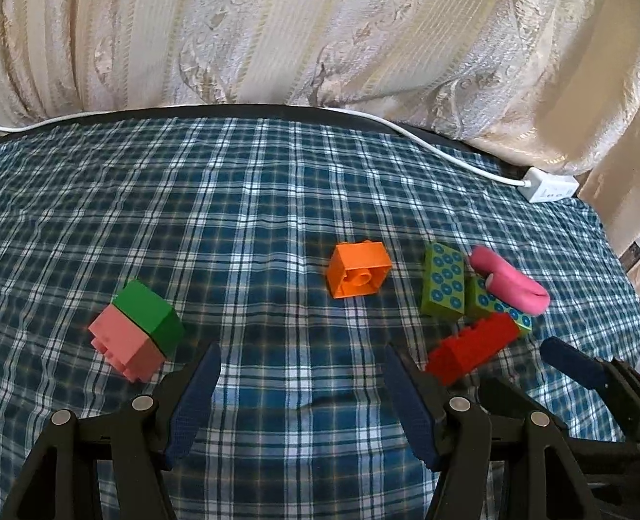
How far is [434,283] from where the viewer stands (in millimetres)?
197

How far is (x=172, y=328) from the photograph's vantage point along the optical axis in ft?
0.46

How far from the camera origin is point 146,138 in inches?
10.81

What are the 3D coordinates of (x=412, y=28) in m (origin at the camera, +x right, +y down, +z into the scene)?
(0.113, -0.270, 0.261)

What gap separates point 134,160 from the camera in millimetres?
247

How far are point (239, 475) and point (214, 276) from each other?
0.398 ft

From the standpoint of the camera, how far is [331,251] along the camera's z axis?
8.52 inches

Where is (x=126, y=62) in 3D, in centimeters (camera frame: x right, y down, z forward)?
(-24.1, -25.5, 25.9)

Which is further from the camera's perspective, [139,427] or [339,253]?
[339,253]

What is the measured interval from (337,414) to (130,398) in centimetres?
11.2

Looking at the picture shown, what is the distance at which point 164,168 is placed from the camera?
0.24 m

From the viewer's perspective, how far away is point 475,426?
6.2 cm

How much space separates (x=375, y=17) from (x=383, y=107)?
0.13 meters

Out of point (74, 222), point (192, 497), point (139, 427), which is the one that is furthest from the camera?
point (74, 222)

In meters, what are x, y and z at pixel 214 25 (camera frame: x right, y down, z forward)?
(-0.115, -0.272, 0.250)

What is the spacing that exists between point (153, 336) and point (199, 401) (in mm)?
61

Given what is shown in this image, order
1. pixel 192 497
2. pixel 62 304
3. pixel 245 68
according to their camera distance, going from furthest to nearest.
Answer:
pixel 245 68
pixel 62 304
pixel 192 497

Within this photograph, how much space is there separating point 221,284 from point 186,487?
123 mm

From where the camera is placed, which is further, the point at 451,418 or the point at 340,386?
the point at 340,386

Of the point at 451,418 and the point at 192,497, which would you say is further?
the point at 192,497

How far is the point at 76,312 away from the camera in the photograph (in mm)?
143

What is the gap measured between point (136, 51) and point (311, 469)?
0.44 m

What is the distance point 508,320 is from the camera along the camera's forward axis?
0.17m
